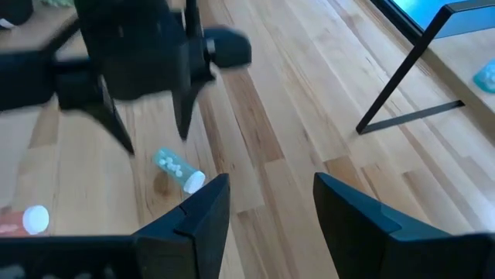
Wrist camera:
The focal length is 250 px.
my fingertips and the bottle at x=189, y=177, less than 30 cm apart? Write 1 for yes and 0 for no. 1
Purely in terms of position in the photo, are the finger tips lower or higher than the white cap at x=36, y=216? higher
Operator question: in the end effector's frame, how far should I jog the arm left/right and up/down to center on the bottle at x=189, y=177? left: 8 cm; down: 8 cm
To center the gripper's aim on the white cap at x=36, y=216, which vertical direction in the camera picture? down
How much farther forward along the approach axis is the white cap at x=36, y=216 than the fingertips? about 11 cm
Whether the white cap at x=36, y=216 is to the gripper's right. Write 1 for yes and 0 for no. 0
